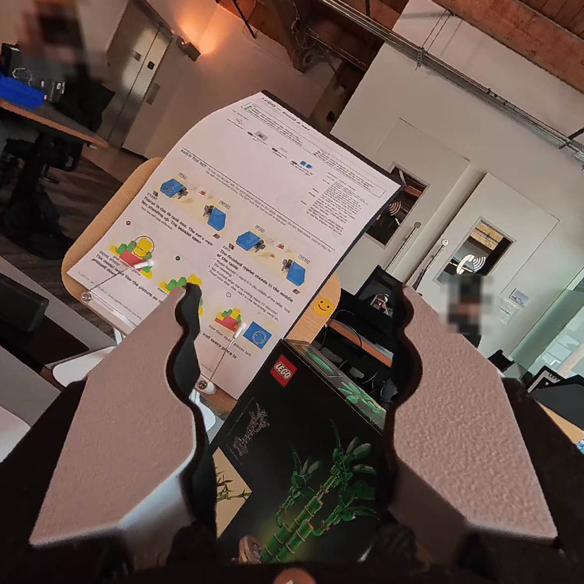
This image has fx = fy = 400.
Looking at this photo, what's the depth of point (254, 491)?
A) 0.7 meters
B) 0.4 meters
B)

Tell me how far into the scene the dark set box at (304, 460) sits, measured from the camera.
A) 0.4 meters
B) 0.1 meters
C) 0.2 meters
A)

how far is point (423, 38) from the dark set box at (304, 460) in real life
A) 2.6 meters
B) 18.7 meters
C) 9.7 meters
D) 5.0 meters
D)

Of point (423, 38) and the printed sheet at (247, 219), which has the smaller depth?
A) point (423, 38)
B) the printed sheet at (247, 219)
B)

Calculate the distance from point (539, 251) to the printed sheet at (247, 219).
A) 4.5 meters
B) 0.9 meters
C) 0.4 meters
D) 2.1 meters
A)

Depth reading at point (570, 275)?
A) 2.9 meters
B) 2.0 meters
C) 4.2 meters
C)

